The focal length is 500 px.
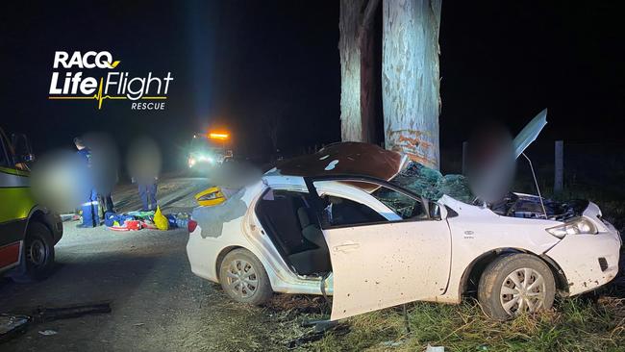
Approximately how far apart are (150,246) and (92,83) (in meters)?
13.2

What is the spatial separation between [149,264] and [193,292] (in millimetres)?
1717

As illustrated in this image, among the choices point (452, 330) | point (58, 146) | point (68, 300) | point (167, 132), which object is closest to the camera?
point (452, 330)

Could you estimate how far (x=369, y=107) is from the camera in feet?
45.0

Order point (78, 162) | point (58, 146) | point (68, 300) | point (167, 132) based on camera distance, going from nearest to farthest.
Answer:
1. point (68, 300)
2. point (78, 162)
3. point (58, 146)
4. point (167, 132)

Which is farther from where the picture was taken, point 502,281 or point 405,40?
point 405,40

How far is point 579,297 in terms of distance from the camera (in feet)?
15.9

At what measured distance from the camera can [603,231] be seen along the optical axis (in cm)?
458

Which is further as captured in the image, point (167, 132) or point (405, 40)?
point (167, 132)

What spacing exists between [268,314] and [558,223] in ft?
9.58

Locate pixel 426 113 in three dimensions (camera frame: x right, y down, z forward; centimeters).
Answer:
(179, -99, 791)

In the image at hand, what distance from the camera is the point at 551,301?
173 inches

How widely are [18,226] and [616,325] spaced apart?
6.52m

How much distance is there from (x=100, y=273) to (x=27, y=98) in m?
38.2

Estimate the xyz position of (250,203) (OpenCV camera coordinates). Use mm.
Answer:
(-656, 290, 5316)

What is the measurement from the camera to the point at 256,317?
511cm

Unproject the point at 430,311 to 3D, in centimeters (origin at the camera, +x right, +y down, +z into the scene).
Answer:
(110, 126, 470)

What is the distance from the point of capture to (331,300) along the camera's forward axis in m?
5.15

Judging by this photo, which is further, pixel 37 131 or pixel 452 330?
pixel 37 131

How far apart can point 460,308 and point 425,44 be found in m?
4.58

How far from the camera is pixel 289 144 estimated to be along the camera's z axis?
2192 inches

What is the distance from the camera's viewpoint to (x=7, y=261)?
5.95 meters

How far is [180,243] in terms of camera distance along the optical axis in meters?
8.91
